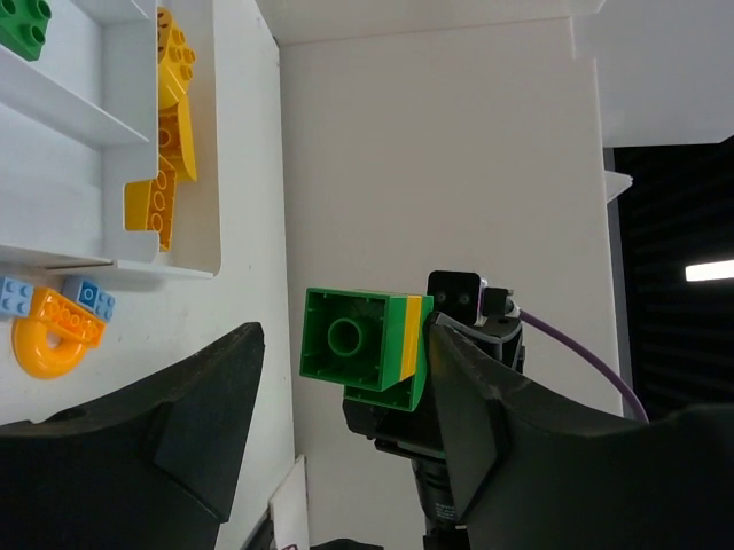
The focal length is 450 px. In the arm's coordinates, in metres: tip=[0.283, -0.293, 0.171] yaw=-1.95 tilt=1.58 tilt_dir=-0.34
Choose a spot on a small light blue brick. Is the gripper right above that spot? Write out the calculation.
Small light blue brick: at (83, 291)
Going straight down, the gripper lands at: (351, 330)
Error right in the image ≈ 0.047 m, after correcting for the viewing angle (in raw pixels, the point is left of the landing spot)
Error up in the image ≈ 0.073 m
Image right, in the arm's axes = (cos(yaw), sin(yaw)) = (cos(-1.95), sin(-1.95)) = (-0.370, -0.929)
Image up, in the arm's axes = (-sin(yaw), cos(yaw)) = (0.929, -0.370)
Move = error right * image right + error up * image up = 0.047 * (-0.370, -0.929) + 0.073 * (0.929, -0.370) = (0.050, -0.071) m
New position = tip + move = (0.283, -0.293) + (0.050, -0.071) = (0.333, -0.364) m
Distance to move = sqrt(0.050^2 + (-0.071)^2) = 0.087 m
Lined up (within 0.02 m)? 0.087 >= 0.02, so no
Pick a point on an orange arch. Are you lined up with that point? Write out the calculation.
Orange arch: at (44, 361)
Going straight down, the gripper lands at: (351, 330)
Error right in the image ≈ 0.054 m, after correcting for the viewing angle (in raw pixels, the point is left of the landing spot)
Error up in the image ≈ 0.032 m, after correcting for the viewing angle (in raw pixels, the point is below the landing spot)
Image right, in the arm's axes = (cos(yaw), sin(yaw)) = (cos(-1.95), sin(-1.95)) = (-0.370, -0.929)
Image up, in the arm's axes = (-sin(yaw), cos(yaw)) = (0.929, -0.370)
Move = error right * image right + error up * image up = 0.054 * (-0.370, -0.929) + 0.032 * (0.929, -0.370) = (0.010, -0.062) m
New position = tip + move = (0.283, -0.293) + (0.010, -0.062) = (0.293, -0.355) m
Distance to move = sqrt(0.010^2 + (-0.062)^2) = 0.063 m
Lined up (within 0.02 m)? 0.063 >= 0.02, so no
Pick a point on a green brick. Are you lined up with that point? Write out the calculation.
Green brick: at (24, 33)
Going straight down, the gripper lands at: (351, 330)
Error right in the image ≈ -0.061 m
Error up in the image ≈ 0.140 m
Image right, in the arm's axes = (cos(yaw), sin(yaw)) = (cos(-1.95), sin(-1.95)) = (-0.370, -0.929)
Image up, in the arm's axes = (-sin(yaw), cos(yaw)) = (0.929, -0.370)
Move = error right * image right + error up * image up = -0.061 * (-0.370, -0.929) + 0.140 * (0.929, -0.370) = (0.153, 0.005) m
New position = tip + move = (0.283, -0.293) + (0.153, 0.005) = (0.436, -0.288) m
Distance to move = sqrt(0.153^2 + 0.005^2) = 0.153 m
Lined up (within 0.02 m)? 0.153 >= 0.02, so no
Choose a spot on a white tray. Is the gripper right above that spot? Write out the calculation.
White tray: at (80, 105)
Going straight down, the gripper lands at: (351, 330)
Error right in the image ≈ -0.030 m
Error up in the image ≈ 0.128 m
Image right, in the arm's axes = (cos(yaw), sin(yaw)) = (cos(-1.95), sin(-1.95)) = (-0.370, -0.929)
Image up, in the arm's axes = (-sin(yaw), cos(yaw)) = (0.929, -0.370)
Move = error right * image right + error up * image up = -0.030 * (-0.370, -0.929) + 0.128 * (0.929, -0.370) = (0.130, -0.019) m
New position = tip + move = (0.283, -0.293) + (0.130, -0.019) = (0.413, -0.312) m
Distance to move = sqrt(0.130^2 + (-0.019)^2) = 0.131 m
Lined up (within 0.02 m)? 0.131 >= 0.02, so no
